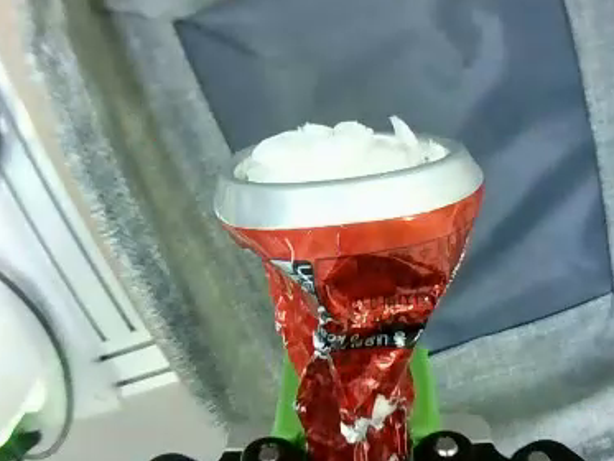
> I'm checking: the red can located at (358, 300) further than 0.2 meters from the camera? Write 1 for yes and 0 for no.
0
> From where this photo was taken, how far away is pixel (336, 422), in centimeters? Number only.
10.7
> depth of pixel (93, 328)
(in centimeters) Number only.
47.8
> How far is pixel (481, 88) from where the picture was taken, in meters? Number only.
0.246
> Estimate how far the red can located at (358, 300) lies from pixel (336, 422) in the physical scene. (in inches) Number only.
0.9
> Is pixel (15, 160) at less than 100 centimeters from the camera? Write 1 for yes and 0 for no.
1
